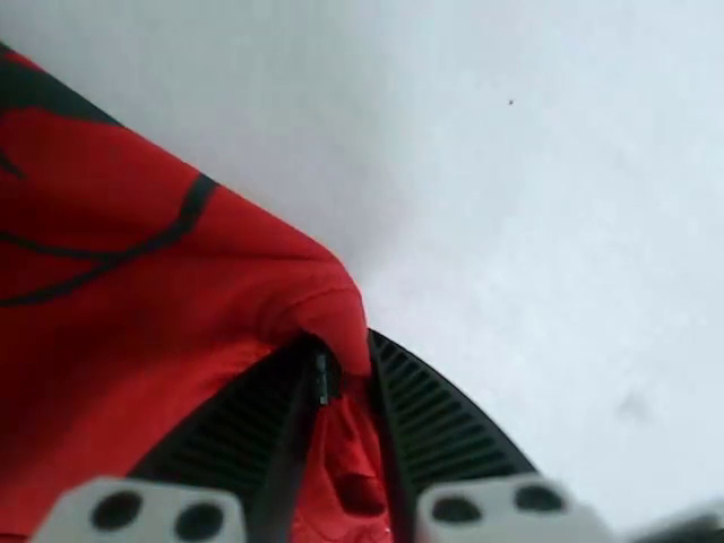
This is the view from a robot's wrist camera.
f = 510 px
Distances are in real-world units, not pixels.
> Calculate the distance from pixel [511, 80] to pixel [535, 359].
Just about 7.6 cm.
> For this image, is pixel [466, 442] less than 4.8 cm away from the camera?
No.
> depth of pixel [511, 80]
Roughly 12.1 cm from the viewpoint.
